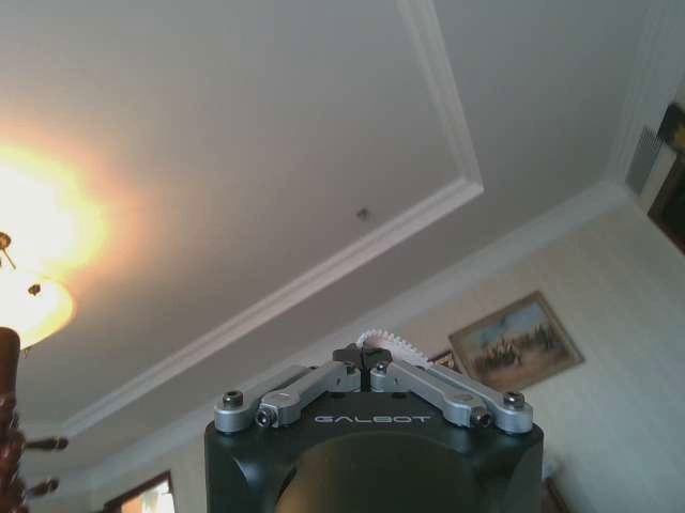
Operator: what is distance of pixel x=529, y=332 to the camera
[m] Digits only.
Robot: 3.26
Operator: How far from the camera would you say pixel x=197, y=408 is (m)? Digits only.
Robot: 4.25
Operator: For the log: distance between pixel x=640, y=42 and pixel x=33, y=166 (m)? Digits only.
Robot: 2.81
